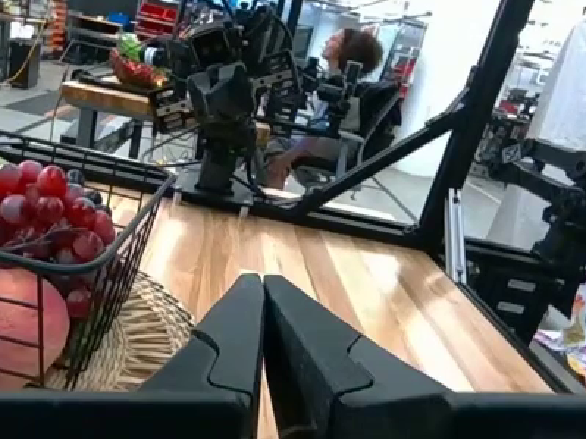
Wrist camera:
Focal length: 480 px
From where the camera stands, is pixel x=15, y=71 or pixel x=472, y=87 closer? pixel x=472, y=87
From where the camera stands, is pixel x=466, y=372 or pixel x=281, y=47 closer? pixel x=466, y=372
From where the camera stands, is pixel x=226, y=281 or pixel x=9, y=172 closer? pixel x=9, y=172
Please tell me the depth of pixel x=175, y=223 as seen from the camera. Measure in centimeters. 63.7 centimeters
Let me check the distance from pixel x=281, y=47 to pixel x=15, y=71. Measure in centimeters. 511.4 centimeters
